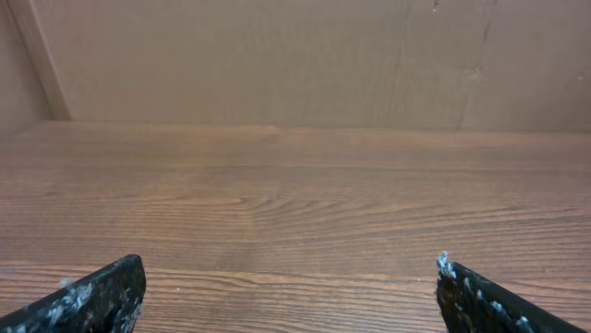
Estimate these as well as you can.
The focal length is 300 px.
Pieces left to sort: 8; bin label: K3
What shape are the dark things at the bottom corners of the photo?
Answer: They are long and narrow, tapering to blunt tips.
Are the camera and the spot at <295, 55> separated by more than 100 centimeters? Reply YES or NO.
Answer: NO
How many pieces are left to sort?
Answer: 8 pieces
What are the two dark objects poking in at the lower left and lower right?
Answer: The gripper's fingers
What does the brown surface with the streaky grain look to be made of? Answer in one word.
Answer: Wood
